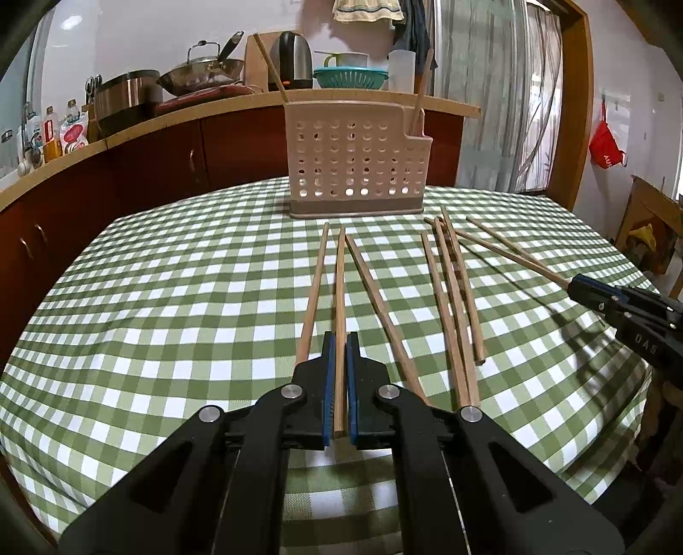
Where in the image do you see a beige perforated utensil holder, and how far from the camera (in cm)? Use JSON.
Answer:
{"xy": [355, 164], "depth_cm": 29.1}

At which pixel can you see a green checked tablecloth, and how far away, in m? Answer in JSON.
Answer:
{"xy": [171, 299], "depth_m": 0.199}

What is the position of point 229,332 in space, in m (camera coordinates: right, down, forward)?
(-0.080, 0.040, 0.173)

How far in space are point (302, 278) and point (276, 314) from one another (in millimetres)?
46

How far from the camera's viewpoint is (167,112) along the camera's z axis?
1.863 feet

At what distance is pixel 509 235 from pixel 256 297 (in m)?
0.328

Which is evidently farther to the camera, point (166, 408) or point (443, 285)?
point (443, 285)

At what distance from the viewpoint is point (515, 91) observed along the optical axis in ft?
3.516

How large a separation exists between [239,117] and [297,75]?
0.829 ft

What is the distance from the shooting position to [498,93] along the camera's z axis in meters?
1.174

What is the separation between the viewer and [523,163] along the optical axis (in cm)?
148.3

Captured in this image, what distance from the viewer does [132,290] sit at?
207 millimetres

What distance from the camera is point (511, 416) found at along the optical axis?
0.117m

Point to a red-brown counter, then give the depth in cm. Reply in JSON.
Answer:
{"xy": [149, 161], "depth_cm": 56.1}

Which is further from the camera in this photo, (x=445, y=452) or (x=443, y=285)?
(x=443, y=285)

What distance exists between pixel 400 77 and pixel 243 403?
3.604 ft

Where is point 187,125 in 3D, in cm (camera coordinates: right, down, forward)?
(-41.1, -40.1, 52.9)

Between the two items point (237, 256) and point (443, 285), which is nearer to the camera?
point (443, 285)

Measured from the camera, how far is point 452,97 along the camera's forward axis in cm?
122.9

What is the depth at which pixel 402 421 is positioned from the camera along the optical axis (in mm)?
65
